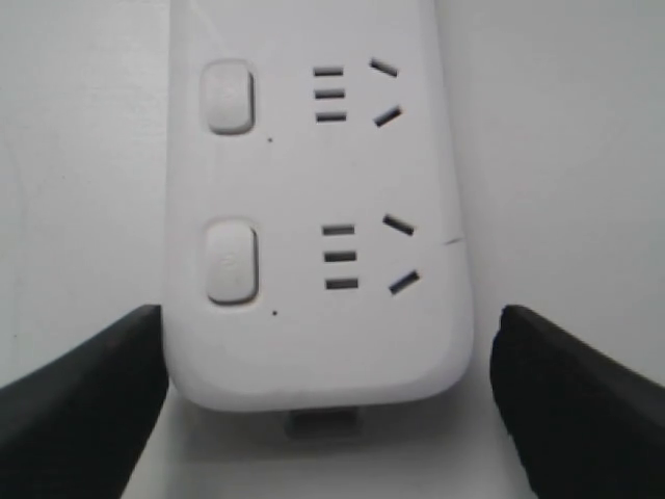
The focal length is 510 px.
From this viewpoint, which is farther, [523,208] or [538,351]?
[523,208]

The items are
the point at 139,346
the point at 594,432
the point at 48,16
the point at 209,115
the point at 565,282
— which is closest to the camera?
the point at 594,432

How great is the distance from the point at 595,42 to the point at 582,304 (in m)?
0.088

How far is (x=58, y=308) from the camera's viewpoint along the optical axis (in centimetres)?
13.9

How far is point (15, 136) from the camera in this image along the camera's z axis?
15.4 cm

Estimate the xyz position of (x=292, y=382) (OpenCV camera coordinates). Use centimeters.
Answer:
(-0.8, 3.2, 10.7)

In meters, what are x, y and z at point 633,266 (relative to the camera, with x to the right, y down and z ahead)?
(0.086, 0.011, 0.147)

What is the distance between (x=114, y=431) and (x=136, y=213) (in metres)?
0.070

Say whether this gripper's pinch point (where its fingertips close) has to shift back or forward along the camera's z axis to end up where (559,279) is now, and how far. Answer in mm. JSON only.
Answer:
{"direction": "forward", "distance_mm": 26}

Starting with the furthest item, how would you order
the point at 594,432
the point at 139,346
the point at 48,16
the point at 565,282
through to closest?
the point at 48,16 > the point at 565,282 > the point at 139,346 > the point at 594,432

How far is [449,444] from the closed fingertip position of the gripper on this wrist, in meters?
0.038

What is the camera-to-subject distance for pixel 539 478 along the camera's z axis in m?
0.101

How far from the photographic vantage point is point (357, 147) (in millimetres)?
123

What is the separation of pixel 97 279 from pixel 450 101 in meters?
0.117

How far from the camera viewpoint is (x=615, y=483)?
0.076 meters

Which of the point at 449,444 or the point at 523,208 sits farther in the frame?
the point at 523,208

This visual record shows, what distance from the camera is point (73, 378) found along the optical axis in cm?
8.2

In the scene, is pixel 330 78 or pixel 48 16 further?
pixel 48 16

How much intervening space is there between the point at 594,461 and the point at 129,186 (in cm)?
13.1

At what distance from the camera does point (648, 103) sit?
0.163 metres

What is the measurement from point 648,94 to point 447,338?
4.49 inches

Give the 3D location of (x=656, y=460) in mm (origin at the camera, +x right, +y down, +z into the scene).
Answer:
(42, 30, 67)

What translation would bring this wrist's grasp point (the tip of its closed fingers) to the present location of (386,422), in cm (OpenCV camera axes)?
(1.2, 1.8, 1.1)

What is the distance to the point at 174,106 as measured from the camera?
0.418 ft

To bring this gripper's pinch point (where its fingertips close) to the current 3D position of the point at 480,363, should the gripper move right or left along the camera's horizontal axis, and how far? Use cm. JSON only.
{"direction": "right", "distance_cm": 3.8}

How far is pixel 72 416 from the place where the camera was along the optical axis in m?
0.078

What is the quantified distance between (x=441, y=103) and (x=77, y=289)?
0.109 m
